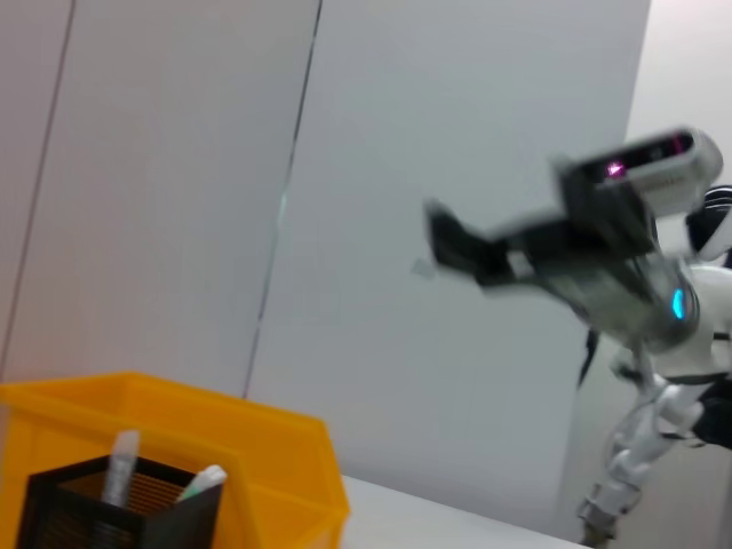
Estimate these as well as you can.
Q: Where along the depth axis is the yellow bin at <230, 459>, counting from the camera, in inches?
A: Looks like 16.1 inches.
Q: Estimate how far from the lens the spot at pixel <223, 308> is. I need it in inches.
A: It's about 32.1 inches away.
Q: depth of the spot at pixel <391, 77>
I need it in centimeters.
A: That's 88.2 centimeters.
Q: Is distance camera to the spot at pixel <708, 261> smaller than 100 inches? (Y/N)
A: Y
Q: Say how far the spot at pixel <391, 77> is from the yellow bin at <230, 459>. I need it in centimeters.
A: Estimated: 60.5 centimeters.
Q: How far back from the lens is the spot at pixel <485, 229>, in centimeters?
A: Looks like 85.2 centimeters.
